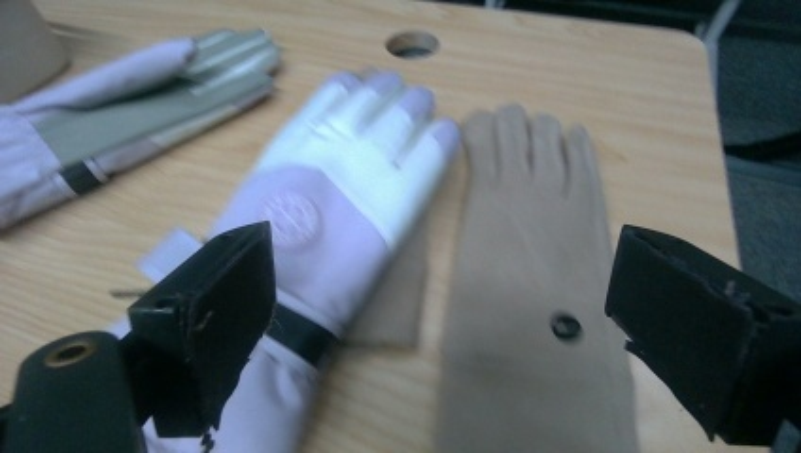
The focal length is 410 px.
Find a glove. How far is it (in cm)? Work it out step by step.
Position in the image: (99, 123)
Opposite edges: (105, 65), (147, 156)
Size in the image = sqrt((147 - 105)**2 + (156 - 65)**2) = 100 px
True size ~ 7.1 cm
Depth = focal length * true size / size in the image = 410 * 7.1 / 100 = 29.1 cm
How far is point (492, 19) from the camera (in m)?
0.40
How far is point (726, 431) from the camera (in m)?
0.07
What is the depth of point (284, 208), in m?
0.20
